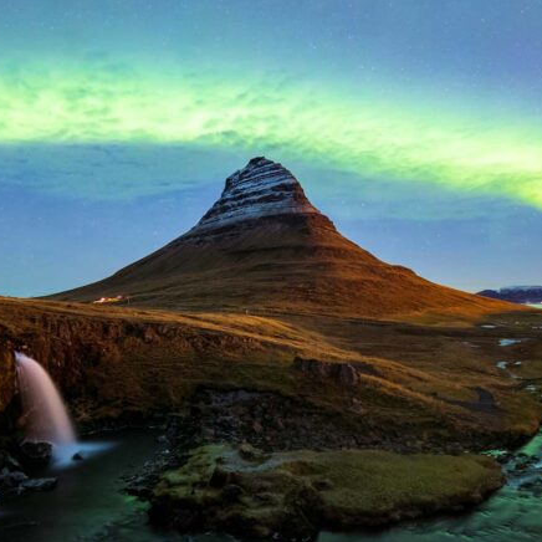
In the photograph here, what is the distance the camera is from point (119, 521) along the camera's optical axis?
26164mm

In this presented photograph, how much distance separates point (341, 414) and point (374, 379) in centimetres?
920

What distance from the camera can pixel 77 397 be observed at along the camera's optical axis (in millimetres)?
46246

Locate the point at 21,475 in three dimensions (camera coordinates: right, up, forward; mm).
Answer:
(-15571, -12810, 32369)

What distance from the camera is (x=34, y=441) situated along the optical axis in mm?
36734

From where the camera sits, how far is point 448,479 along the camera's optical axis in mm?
30173

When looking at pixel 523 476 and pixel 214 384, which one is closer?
pixel 523 476

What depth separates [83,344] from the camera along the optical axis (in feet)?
165

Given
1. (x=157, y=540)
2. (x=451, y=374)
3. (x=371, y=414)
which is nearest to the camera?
(x=157, y=540)

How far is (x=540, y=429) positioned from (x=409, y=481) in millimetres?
22278

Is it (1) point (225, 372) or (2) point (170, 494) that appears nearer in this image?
(2) point (170, 494)

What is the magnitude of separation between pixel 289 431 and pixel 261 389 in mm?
8236

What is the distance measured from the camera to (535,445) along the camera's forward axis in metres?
40.7

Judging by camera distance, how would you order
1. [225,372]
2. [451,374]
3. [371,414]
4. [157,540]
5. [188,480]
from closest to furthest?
[157,540]
[188,480]
[371,414]
[225,372]
[451,374]

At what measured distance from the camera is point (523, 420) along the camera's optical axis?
150 ft

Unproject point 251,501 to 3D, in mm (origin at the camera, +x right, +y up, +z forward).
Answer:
(-989, -11867, 26376)

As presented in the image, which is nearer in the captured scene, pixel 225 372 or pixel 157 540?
pixel 157 540

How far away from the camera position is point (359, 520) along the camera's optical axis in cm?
2554

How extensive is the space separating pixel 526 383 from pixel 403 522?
50834 mm

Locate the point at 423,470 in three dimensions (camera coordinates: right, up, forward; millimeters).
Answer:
(9274, -12170, 31276)

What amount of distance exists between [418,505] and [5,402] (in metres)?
29.8

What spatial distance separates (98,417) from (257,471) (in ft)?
66.8

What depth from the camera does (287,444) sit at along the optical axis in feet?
124
